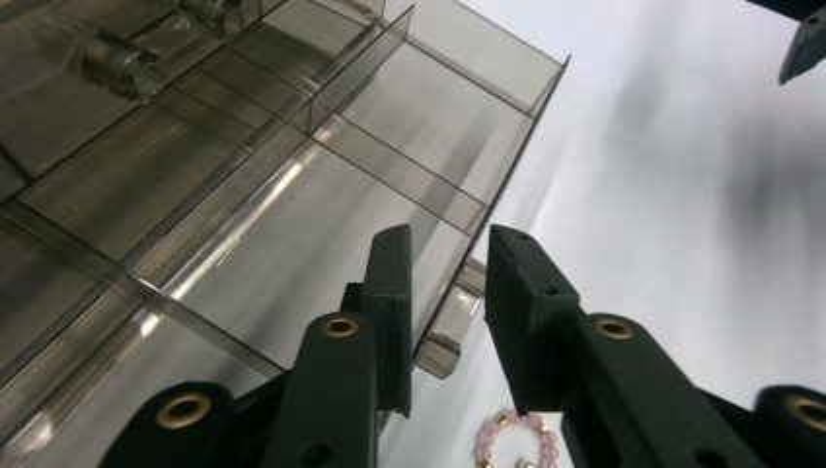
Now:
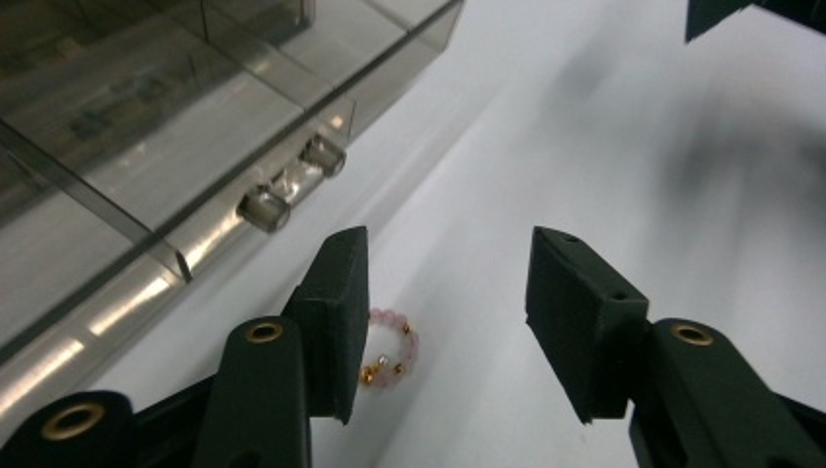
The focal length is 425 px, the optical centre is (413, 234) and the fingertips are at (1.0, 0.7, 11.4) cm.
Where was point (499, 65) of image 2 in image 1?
[561, 106]
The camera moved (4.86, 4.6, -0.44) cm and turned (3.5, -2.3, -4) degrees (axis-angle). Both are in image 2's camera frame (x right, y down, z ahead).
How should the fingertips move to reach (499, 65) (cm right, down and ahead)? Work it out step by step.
Same point in image 1: (561, 106)
Lens distortion: small
Corrected for the turn = (561, 106) rotated by (-3.5, 2.3, 4) degrees = (586, 143)
Shift in x = 586 - 499 = 87 px
Pixels from centre = 586 - 413 = 173 px
Depth = (focal length × move right - pixels from centre × move ahead) / shift = (425 × 4.86 - 173 × (-0.44)) / 87 = (2065.5 - (-76.12)) / 87 = 2141.62 / 87 = 24.6 cm
Right of the camera = (x - centre x) × depth / focal length = (499 - 413) × 24.6 / 425 = 5.0 cm
Down from the camera = (y - centre y) × depth / focal length = (65 - 234) × 24.6 / 425 = -9.8 cm
Offset = (right, down, depth) - fingertips = (5.0, -9.8, 24.6) - (1.0, 0.7, 11.4) = (4.0, -10.5, 13.2) cm
Between the fingers? no
